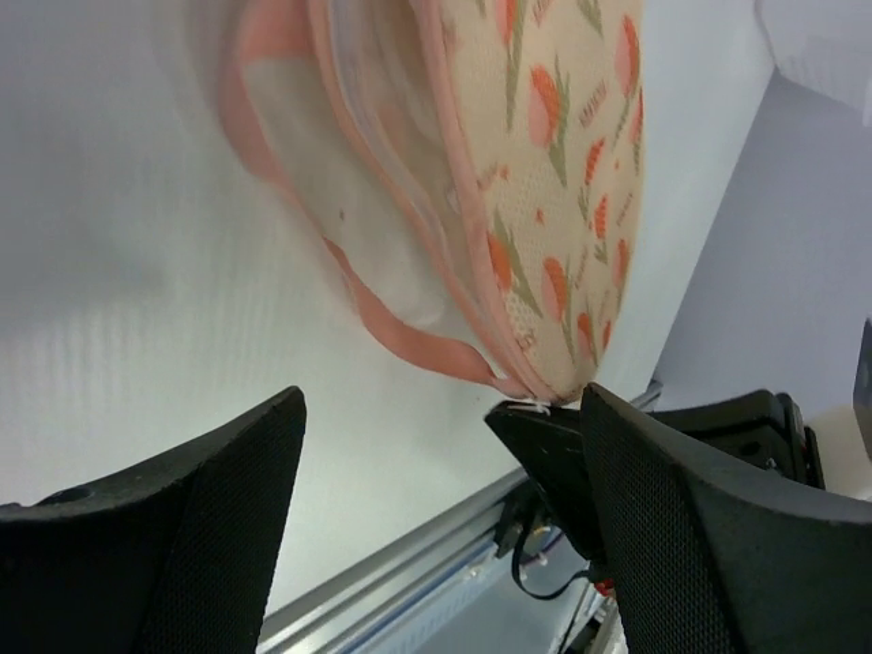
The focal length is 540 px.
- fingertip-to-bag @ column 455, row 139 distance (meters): 0.080
